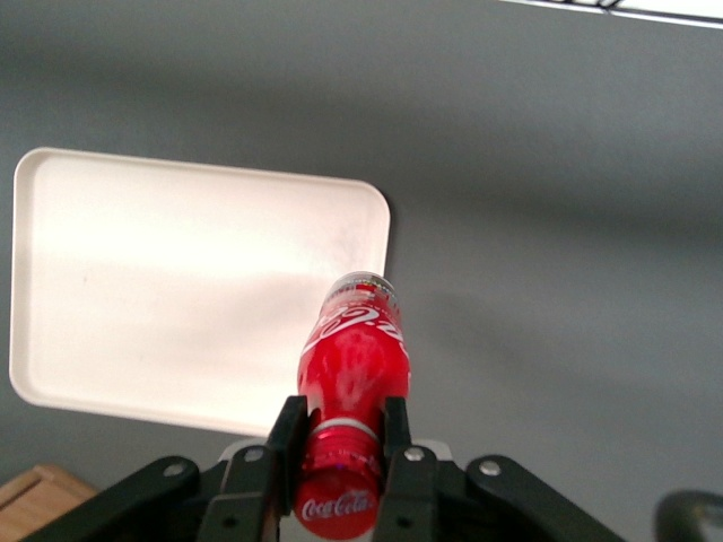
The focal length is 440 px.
pixel 482,225 or pixel 339,383 in front	pixel 339,383
distance camera to pixel 520,79 (millimeters)	412
viewer distance to pixel 585,239 (millimeters)	425
